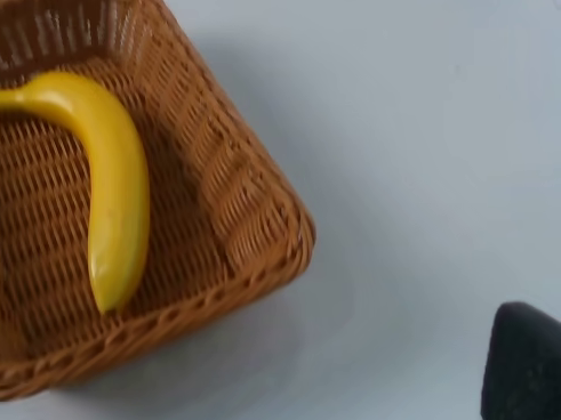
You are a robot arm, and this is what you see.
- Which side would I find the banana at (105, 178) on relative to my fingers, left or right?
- left
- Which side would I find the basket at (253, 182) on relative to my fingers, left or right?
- right
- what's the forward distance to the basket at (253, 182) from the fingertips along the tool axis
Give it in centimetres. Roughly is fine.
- 27 centimetres
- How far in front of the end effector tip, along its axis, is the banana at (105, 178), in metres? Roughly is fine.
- 0.28 metres
